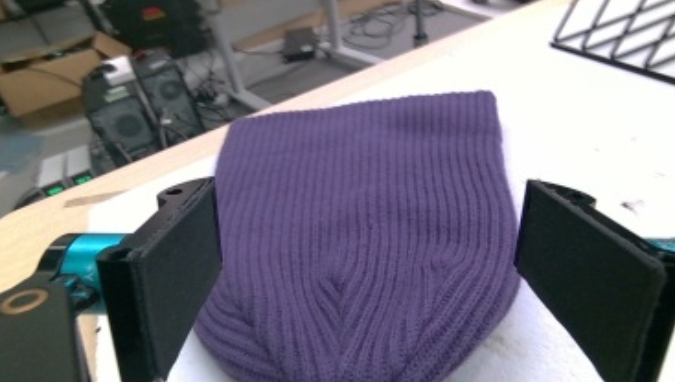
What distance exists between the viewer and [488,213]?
225 millimetres

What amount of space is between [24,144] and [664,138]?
242.6 cm

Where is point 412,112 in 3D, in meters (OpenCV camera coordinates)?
(0.060, -0.063, 0.318)

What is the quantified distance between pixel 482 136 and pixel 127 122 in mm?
1297

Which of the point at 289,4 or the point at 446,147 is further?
the point at 289,4

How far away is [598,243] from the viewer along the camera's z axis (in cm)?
7.5

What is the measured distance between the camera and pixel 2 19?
6.945 ft

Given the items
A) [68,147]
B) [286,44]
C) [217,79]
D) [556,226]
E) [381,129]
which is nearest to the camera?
[556,226]

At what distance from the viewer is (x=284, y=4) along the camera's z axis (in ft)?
5.882

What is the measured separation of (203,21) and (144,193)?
94.47 inches

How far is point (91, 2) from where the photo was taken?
2352 mm

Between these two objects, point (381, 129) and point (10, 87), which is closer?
point (381, 129)

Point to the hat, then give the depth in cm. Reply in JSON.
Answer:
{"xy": [357, 237], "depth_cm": 22.4}

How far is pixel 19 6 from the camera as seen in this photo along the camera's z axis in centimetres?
214.7

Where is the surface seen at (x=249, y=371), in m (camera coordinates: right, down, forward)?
(-0.040, 0.081, 0.180)

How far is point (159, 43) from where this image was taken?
7.789 feet

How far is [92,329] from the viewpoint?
0.231m

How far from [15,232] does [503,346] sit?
39.7cm
